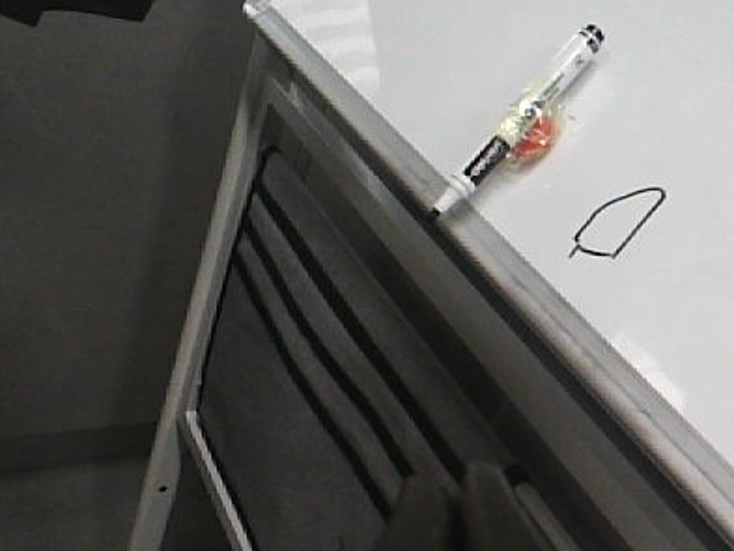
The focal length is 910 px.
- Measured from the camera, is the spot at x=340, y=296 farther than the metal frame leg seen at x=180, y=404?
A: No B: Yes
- A: No
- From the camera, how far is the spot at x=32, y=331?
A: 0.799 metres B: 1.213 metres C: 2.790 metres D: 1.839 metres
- B: 1.213 metres
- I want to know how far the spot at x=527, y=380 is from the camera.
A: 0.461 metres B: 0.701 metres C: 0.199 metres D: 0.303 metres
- A: 0.461 metres
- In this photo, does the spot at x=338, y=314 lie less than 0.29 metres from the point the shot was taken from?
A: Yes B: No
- B: No
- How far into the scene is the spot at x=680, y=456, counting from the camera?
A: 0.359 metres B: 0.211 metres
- A: 0.359 metres
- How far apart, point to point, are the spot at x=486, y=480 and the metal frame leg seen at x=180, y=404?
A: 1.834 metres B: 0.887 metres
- B: 0.887 metres
